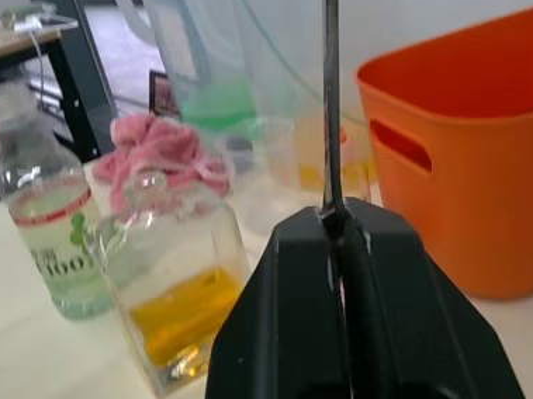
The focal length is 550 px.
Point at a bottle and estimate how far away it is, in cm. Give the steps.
Location: (42, 184)
Edge pixels: (11, 216), (84, 180)
Apparent size = sqrt((84 - 11)^2 + (216 - 180)^2) = 81 px
True size: about 6.1 cm
Depth = focal length * true size / apparent size = 550 * 6.1 / 81 = 41.4 cm
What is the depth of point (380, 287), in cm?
6.8
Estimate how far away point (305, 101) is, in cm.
57.8
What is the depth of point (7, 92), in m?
0.391
